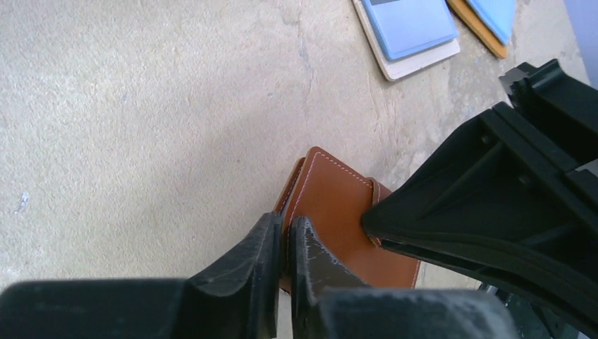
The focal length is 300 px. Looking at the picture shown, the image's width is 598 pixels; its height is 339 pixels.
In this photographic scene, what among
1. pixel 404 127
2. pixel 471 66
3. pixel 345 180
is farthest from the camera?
pixel 471 66

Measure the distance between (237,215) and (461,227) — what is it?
103 mm

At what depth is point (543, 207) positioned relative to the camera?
0.10 m

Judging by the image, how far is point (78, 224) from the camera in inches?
4.76

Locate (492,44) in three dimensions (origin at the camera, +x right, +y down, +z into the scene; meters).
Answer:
(0.183, -0.124, 0.290)

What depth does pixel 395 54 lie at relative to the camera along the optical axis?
0.21 meters

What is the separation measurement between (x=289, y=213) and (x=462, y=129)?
0.290ft

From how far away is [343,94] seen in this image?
0.645 ft

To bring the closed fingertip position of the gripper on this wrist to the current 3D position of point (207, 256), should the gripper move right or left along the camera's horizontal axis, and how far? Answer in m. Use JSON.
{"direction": "left", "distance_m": 0.038}

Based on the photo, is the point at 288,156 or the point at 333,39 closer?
the point at 288,156

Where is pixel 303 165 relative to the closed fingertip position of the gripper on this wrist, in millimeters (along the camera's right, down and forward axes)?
(8, -28, 18)

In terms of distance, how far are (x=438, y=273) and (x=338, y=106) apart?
0.493 feet

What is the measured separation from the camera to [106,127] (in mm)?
128

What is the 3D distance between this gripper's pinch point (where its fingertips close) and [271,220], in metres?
0.02

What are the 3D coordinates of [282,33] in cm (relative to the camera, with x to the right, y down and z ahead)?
(-1.2, -8.1, 17.7)

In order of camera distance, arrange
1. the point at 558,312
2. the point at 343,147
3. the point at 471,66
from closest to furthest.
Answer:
the point at 558,312 < the point at 343,147 < the point at 471,66

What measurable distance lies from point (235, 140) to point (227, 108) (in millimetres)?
17

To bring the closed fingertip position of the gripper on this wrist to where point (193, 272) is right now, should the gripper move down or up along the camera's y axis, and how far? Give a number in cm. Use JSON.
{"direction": "down", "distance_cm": 2.3}

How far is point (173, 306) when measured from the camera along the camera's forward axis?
3.1cm

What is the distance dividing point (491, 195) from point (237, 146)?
119 mm

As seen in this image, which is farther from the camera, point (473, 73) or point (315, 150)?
point (473, 73)

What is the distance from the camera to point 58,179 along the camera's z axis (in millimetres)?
119

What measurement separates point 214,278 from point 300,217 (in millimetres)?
65

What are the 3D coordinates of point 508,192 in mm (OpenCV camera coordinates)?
(80, 8, 118)

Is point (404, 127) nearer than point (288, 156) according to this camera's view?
No

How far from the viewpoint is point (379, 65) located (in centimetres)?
21.6

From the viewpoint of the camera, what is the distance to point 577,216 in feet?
0.29
